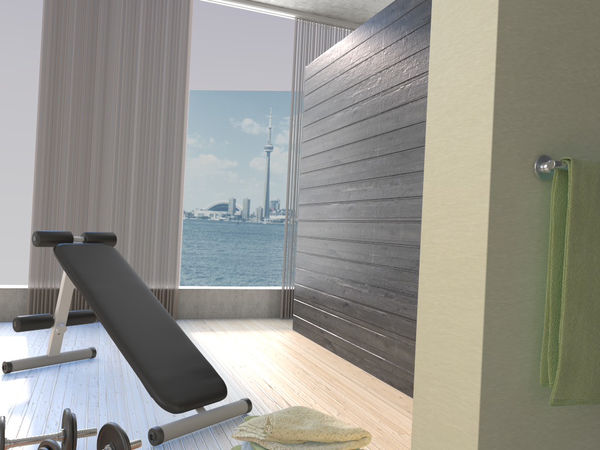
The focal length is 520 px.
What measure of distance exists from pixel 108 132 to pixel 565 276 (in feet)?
12.8

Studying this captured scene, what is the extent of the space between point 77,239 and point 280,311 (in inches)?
90.0

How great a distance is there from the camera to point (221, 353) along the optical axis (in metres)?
3.32

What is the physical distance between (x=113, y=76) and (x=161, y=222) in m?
1.22

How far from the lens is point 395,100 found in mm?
2889

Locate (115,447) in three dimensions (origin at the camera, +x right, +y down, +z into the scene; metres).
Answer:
(-0.57, 0.69, 1.61)

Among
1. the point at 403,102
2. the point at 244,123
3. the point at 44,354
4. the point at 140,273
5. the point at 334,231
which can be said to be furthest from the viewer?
the point at 244,123

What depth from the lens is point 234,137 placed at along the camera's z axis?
34532 mm

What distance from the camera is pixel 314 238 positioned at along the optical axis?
388 cm

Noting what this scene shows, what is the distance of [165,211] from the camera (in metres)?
4.30

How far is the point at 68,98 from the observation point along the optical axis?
404cm

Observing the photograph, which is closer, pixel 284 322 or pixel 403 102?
pixel 403 102

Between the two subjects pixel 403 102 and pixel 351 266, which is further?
pixel 351 266

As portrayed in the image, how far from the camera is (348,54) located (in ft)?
11.4

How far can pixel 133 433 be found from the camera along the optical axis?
2.00 m

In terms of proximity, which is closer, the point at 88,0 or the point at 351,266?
the point at 351,266

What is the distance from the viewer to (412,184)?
2691 millimetres

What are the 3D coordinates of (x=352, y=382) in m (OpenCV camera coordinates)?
(0.29, 0.86, 2.83)

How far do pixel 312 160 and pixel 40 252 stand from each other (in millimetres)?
2189

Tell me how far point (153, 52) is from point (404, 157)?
254cm

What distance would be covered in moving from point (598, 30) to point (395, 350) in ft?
6.78

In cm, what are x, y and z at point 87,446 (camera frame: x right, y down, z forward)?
(-77, 80, 187)

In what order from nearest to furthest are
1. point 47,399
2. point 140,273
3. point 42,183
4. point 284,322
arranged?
point 47,399
point 42,183
point 140,273
point 284,322
